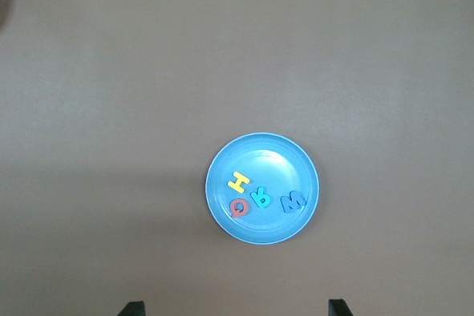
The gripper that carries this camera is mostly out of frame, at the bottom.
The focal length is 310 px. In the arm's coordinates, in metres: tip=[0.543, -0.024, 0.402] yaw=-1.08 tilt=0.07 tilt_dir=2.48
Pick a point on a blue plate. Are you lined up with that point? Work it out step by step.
Blue plate: pixel (262, 181)
Going straight down, the gripper lands at: (264, 192)
Error right in the picture ≈ -0.004 m
Error up in the picture ≈ 0.019 m
Picture right, in the arm's axes = (cos(yaw), sin(yaw)) = (cos(-1.08), sin(-1.08)) = (0.471, -0.882)
Picture up, in the arm's axes = (-sin(yaw), cos(yaw)) = (0.882, 0.471)
Move = error right × picture right + error up × picture up = -0.004 × (0.471, -0.882) + 0.019 × (0.882, 0.471) = (0.015, 0.012) m
Goal = tip + move = (0.543, -0.024) + (0.015, 0.012) = (0.558, -0.012) m
Distance to move = √(0.015² + 0.012²) = 0.019 m
Lined up (within 0.02 m)? 0.019 < 0.02, so yes
